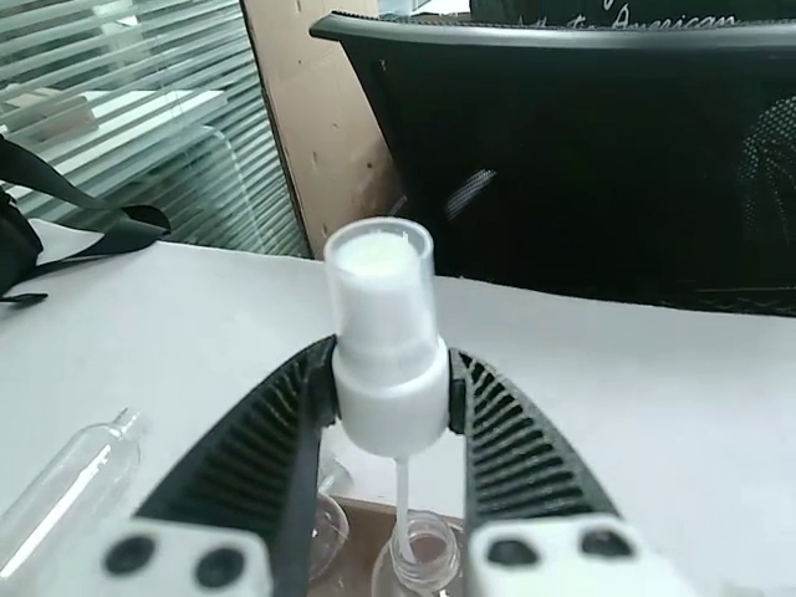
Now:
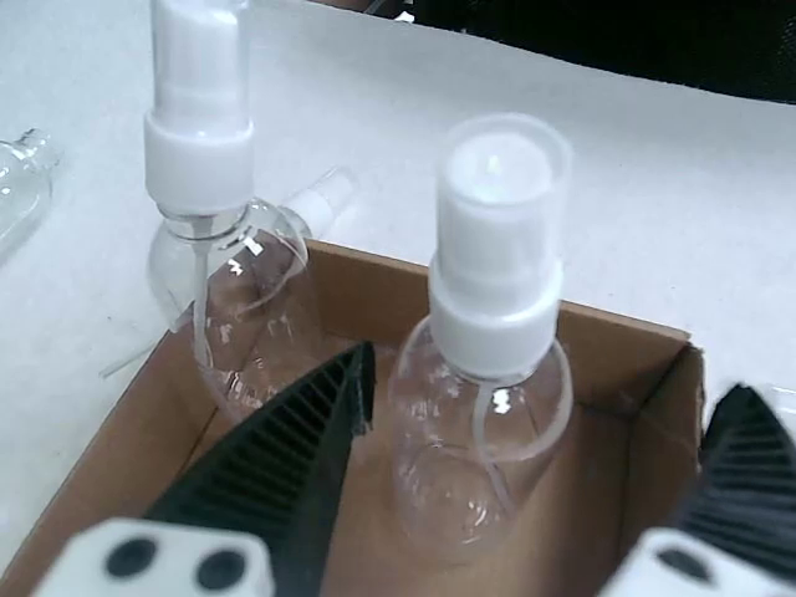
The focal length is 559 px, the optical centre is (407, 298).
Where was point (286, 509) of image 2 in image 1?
on the gripper
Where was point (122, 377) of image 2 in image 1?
out of view
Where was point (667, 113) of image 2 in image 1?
[638, 331]
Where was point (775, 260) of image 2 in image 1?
[755, 464]
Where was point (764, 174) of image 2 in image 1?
[732, 379]
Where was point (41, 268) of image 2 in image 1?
hidden
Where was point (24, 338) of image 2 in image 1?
out of view
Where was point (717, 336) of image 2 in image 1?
[713, 548]
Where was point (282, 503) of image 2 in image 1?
on the gripper
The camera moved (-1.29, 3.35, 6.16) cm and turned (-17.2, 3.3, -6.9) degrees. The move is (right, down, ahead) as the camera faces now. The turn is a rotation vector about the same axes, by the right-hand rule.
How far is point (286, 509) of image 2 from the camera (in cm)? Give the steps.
Match in image 1: it moves with the camera, so can't triangulate
Depth by eye ~ 8.8 cm
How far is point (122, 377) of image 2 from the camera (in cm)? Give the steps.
Match in image 1: out of view, so can't triangulate
Depth by eye ~ 22.8 cm
